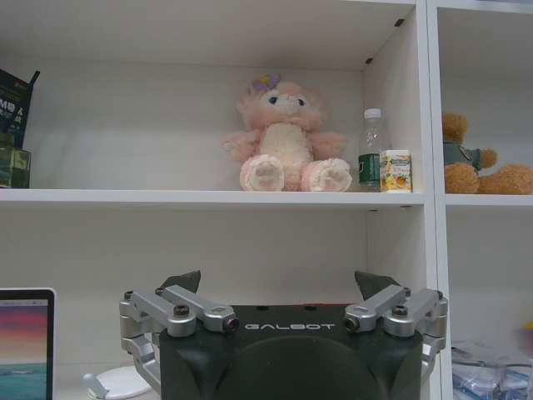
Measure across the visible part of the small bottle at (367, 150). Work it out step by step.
Actual size ≈ 4.7 cm
Edges: (359, 150), (384, 150)
Size in pixels = 384 − 359 = 25 px
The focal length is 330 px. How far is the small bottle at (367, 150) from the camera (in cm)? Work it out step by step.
Depth = focal length × actual size / size in pixels = 330 × 4.7 / 25 = 62.0 cm
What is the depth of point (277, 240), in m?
0.745
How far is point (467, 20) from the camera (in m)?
0.595
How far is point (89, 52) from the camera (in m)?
0.708
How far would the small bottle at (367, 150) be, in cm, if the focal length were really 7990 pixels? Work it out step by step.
Depth = focal length × actual size / size in pixels = 7990 × 4.7 / 25 = 1502.1 cm
